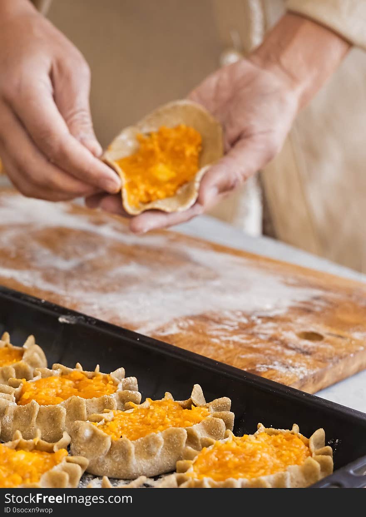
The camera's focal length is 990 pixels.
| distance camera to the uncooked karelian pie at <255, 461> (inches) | 20.3 |
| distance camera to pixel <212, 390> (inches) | 22.5 |
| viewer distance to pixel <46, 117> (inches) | 29.8 |
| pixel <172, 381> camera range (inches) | 23.1 |
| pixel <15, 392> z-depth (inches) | 22.6 |
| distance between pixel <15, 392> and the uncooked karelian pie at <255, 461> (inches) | 5.9 |
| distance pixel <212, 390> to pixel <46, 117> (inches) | 11.3 |
